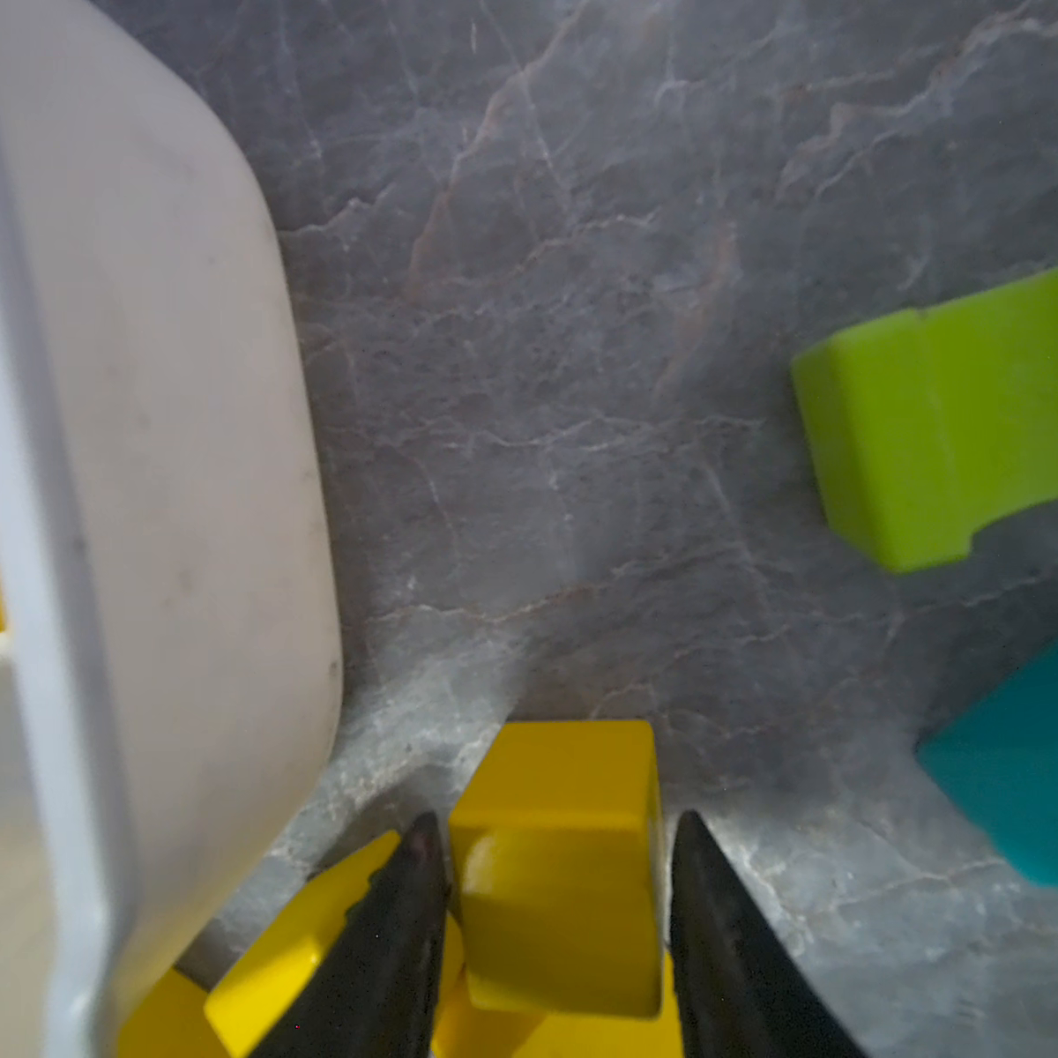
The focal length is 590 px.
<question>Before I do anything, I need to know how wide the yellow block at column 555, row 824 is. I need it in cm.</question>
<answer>Looks like 3 cm.</answer>
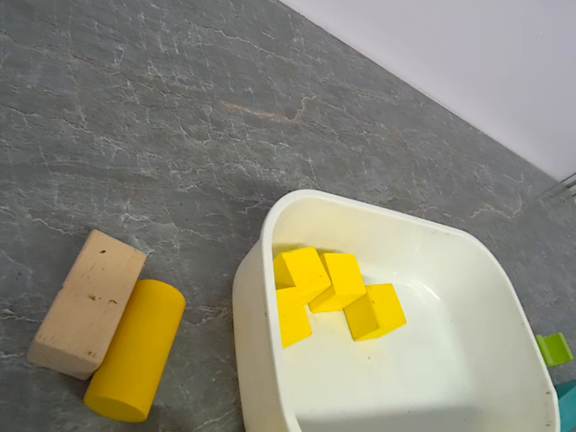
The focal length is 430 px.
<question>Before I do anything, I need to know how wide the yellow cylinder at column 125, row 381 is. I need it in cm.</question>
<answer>Looks like 3 cm.</answer>
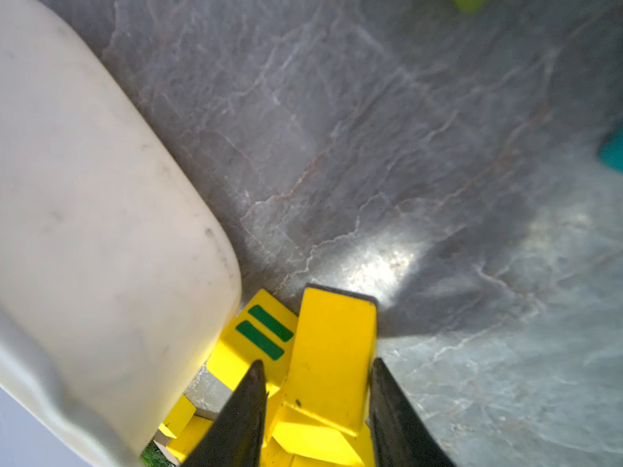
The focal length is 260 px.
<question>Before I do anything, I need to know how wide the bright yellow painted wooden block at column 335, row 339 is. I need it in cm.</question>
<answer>Looks like 3 cm.</answer>
